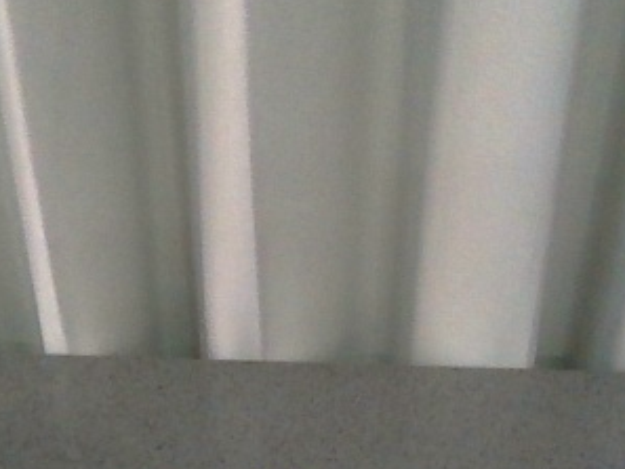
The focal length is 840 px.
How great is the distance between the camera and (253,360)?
65.1 cm

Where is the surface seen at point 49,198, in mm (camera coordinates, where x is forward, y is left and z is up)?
(587, 187, 25)

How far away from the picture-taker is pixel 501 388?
24.37 inches

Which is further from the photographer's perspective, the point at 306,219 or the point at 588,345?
the point at 588,345

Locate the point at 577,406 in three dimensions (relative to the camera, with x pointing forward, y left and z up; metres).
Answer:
(0.599, -0.187, -0.123)

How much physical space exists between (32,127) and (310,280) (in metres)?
0.229

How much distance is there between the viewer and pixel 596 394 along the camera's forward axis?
24.27 inches

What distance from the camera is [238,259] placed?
0.611m

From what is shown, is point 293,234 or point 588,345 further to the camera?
point 588,345

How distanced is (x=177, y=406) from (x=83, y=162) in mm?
187

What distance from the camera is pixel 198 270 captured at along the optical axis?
645mm

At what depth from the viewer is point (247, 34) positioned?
0.524 m

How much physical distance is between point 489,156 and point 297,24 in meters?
0.154

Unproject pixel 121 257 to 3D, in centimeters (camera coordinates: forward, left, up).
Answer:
(64.0, 14.8, -1.8)

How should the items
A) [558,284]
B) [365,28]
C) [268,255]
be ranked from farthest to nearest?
[558,284]
[268,255]
[365,28]

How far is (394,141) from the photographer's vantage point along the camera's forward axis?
61.7cm

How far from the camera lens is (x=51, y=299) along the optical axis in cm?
63.0

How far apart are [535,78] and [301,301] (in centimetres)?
23.1

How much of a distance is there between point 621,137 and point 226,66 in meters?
0.285

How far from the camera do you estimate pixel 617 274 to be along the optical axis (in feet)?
2.128

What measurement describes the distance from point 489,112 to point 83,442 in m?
0.346

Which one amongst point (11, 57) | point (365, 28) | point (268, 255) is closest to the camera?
point (11, 57)

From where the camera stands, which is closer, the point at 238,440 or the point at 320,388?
the point at 238,440
